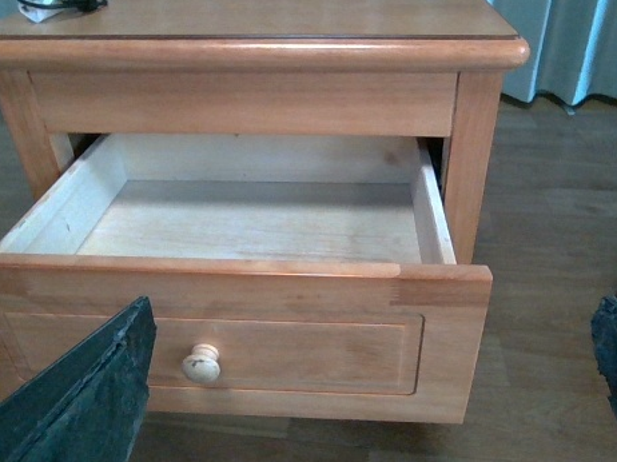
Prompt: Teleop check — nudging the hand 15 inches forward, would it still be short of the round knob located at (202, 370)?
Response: no

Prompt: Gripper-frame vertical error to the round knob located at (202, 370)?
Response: down by 8.0 inches

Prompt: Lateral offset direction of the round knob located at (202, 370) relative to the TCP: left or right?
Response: left

